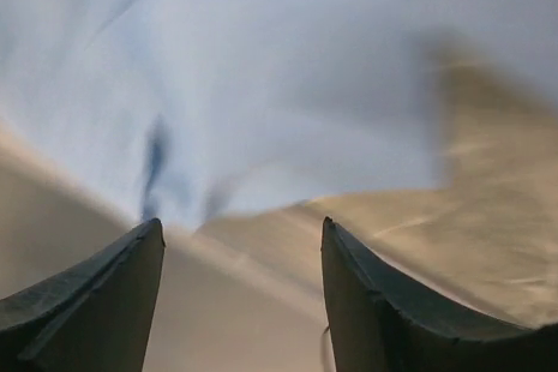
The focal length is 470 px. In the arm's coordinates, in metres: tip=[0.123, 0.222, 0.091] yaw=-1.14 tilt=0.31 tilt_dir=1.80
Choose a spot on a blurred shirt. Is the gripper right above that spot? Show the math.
Blurred shirt: at (319, 43)
Going straight down, the gripper lands at: (303, 85)
Gap right in the picture ~ 0.006 m
Gap up in the picture ~ 0.022 m
Picture right, in the arm's axes = (cos(yaw), sin(yaw)) = (cos(-1.14), sin(-1.14)) = (0.418, -0.909)
Picture up, in the arm's axes = (-sin(yaw), cos(yaw)) = (0.909, 0.418)
Move = gap right * picture right + gap up * picture up = 0.006 * (0.418, -0.909) + 0.022 * (0.909, 0.418) = (0.023, 0.004) m
New position = tip + move = (0.123, 0.222) + (0.023, 0.004) = (0.146, 0.226) m
Length of the move = sqrt(0.023**2 + 0.004**2) = 0.023 m
Lined up (within 0.02 m)? 0.023 >= 0.02, so no
